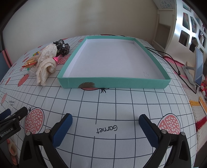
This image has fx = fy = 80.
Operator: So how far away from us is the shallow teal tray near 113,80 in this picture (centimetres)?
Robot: Its depth is about 13.3 cm.
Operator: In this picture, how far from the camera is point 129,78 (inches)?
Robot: The camera is 5.0 in from point 129,78.
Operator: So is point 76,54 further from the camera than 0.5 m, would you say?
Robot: no
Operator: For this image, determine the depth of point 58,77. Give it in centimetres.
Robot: Its depth is about 12.4 cm.
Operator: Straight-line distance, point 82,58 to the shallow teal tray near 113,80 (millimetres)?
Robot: Just about 143 mm.
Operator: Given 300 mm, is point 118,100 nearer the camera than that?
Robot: yes
